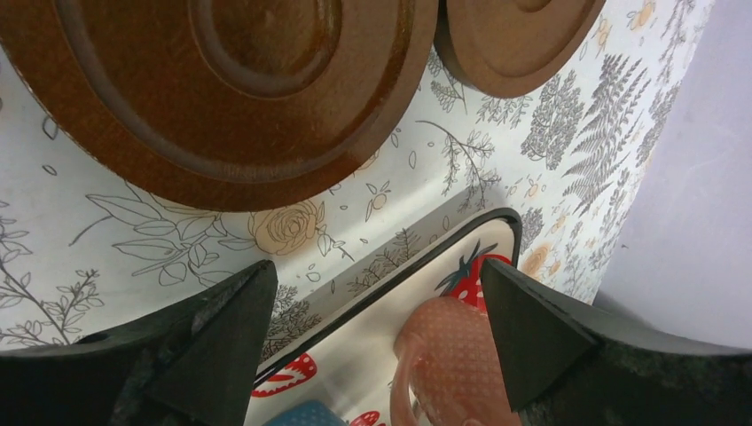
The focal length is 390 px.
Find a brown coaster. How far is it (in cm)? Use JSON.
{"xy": [233, 99], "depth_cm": 10.2}
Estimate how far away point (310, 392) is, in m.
0.211
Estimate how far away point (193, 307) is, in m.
0.092
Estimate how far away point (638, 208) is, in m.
0.443
